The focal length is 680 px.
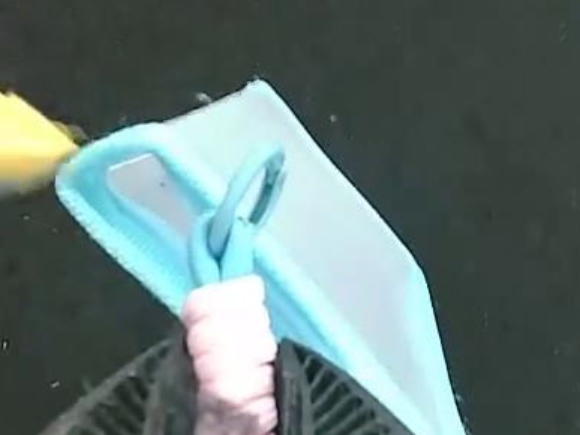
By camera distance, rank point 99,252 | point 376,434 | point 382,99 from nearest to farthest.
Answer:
point 376,434 → point 99,252 → point 382,99

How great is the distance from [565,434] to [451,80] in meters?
0.21

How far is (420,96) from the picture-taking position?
0.40 meters

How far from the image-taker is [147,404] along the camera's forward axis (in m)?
0.10

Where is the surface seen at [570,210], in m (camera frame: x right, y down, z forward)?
(0.167, -0.004, 0.411)

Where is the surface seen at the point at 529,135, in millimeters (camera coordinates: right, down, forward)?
(144, -49, 417)

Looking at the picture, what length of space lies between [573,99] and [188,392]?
0.39 m

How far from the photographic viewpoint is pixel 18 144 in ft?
0.34

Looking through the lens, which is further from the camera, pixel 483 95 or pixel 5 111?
pixel 483 95

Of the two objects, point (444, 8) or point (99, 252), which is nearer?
point (99, 252)

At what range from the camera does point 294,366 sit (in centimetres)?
11.3

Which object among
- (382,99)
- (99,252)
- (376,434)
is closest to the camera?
(376,434)

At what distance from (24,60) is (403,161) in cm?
20.4

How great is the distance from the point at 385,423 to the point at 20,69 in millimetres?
290

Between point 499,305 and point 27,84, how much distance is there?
10.73 inches

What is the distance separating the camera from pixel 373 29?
40.2cm

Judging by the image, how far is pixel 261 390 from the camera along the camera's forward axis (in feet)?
0.37

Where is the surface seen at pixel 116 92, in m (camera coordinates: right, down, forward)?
(-0.087, -0.063, 0.343)

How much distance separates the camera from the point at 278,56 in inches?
14.87

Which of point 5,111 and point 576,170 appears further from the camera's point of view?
point 576,170

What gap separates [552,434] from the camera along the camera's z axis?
368 mm

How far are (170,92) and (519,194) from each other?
209 mm

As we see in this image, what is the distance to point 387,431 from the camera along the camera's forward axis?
0.329 ft
